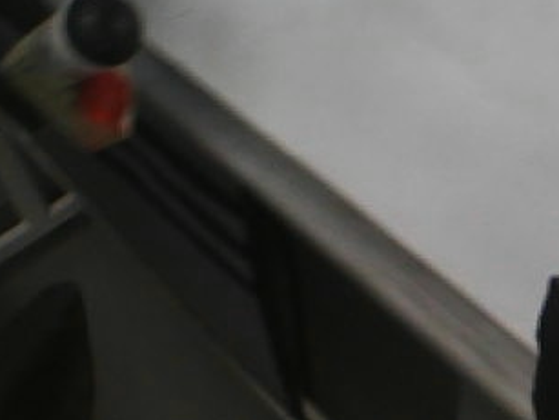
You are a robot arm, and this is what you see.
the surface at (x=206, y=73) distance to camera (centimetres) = 33.2
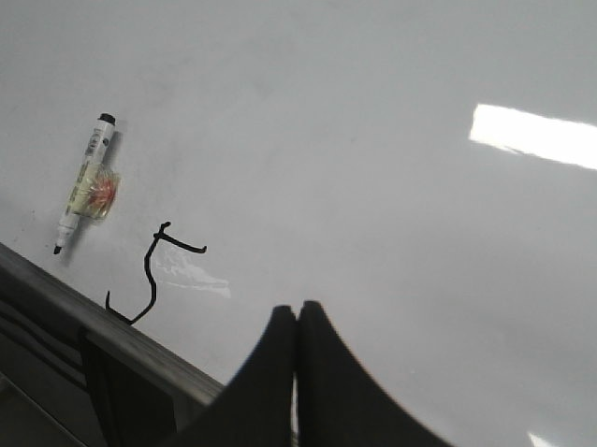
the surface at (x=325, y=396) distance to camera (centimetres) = 7.4
